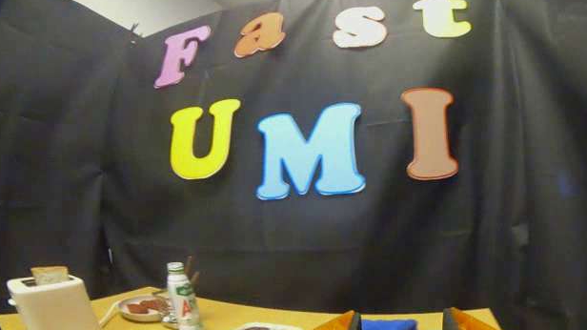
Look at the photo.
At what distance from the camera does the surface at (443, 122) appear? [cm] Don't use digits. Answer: fifty-nine centimetres
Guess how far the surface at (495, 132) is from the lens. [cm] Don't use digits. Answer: fifty-three centimetres
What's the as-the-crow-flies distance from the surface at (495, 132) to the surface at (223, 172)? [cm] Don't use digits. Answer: sixty-five centimetres
